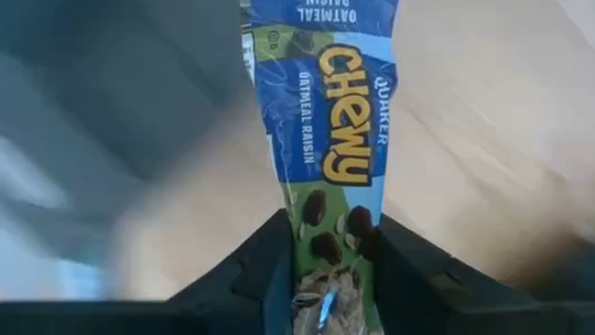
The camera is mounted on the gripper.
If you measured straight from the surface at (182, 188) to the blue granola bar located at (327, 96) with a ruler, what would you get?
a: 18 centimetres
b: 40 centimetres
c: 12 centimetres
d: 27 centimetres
a

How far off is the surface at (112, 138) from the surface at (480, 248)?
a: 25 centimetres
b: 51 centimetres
a

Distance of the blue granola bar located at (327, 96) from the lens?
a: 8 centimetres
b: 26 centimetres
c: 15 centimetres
a

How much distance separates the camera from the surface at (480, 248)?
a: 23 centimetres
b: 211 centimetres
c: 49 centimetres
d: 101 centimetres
a

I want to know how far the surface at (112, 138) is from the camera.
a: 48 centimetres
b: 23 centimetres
b

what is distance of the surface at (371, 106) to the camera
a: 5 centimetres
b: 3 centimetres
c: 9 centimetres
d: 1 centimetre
c

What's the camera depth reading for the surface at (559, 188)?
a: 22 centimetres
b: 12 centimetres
a

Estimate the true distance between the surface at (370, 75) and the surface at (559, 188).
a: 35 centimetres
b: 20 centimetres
b

